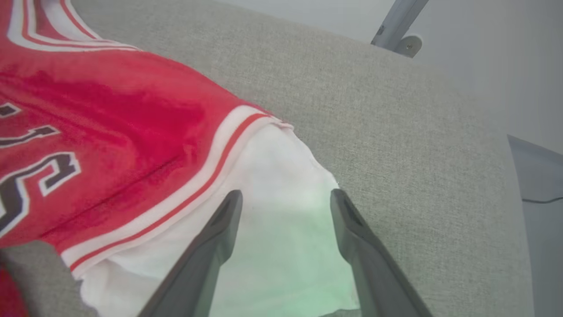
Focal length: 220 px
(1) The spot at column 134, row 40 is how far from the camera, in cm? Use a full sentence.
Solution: From where the picture was taken, the spot at column 134, row 40 is about 19.8 centimeters away.
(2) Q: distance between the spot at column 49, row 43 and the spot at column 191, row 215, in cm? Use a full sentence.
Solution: The estimated distance from the spot at column 191, row 215 to the spot at column 49, row 43 is 18.3 centimeters.
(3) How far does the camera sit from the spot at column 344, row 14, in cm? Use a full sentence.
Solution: Along the camera's viewing axis, the spot at column 344, row 14 is 36.2 centimeters out.
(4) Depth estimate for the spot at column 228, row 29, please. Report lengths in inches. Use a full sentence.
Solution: The z-distance from the camera to the spot at column 228, row 29 is 8.8 inches.
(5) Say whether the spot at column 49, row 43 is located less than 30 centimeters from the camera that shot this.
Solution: yes
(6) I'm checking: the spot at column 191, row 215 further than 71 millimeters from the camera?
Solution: yes
